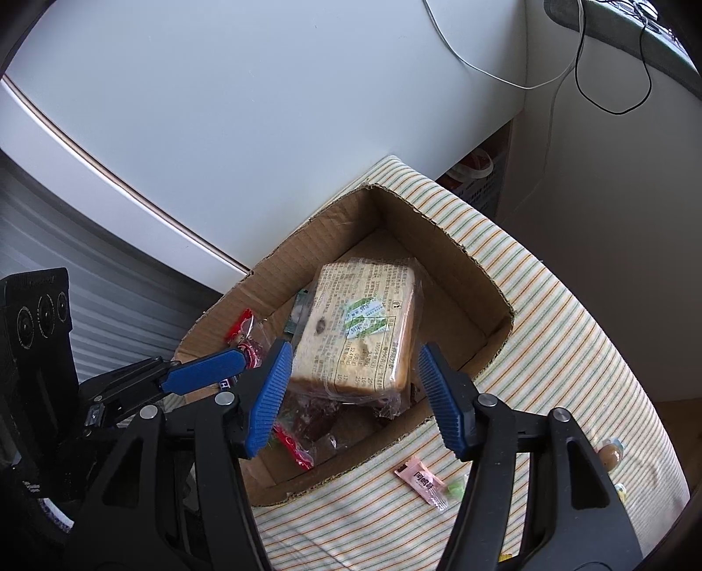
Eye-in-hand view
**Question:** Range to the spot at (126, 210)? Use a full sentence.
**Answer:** The spot at (126, 210) appears at a camera distance of 158 mm.

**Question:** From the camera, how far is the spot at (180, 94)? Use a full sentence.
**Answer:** The depth of the spot at (180, 94) is 133 mm.

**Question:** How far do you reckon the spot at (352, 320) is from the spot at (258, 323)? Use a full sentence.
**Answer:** The distance from the spot at (352, 320) to the spot at (258, 323) is 110 mm.

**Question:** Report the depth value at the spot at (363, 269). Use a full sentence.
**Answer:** The photo places the spot at (363, 269) at a depth of 218 mm.

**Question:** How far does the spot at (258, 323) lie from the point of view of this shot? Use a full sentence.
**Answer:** The camera is separated from the spot at (258, 323) by 253 mm.

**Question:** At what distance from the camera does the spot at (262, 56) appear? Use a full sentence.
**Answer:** The camera sees the spot at (262, 56) at a depth of 149 mm.

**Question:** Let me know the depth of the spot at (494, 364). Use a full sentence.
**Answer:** From the lens, the spot at (494, 364) is about 198 mm away.

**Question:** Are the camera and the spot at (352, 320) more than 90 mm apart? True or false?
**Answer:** True.

